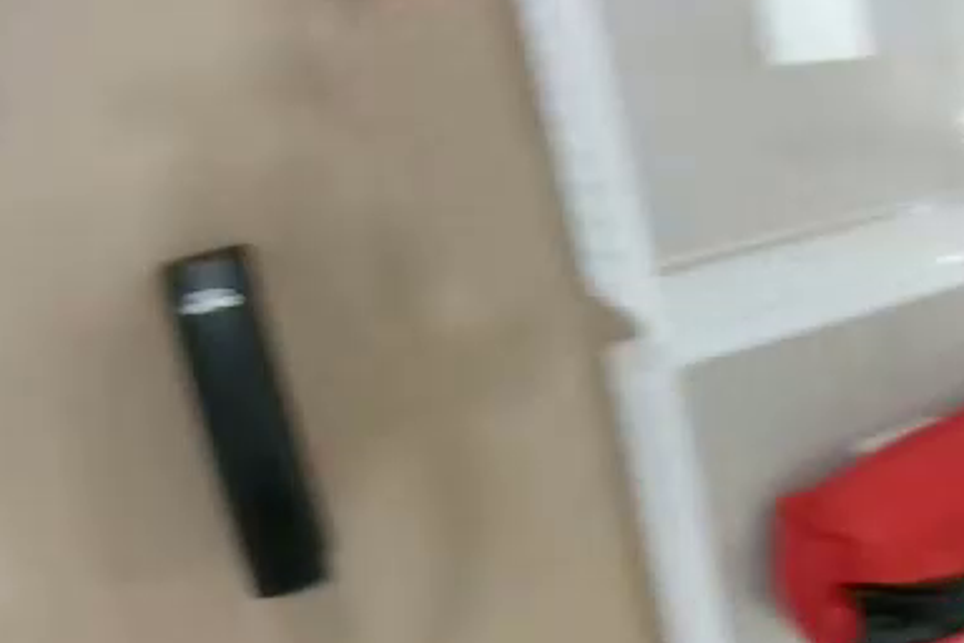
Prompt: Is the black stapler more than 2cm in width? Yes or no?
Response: Yes.

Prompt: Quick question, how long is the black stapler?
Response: 11.4cm.

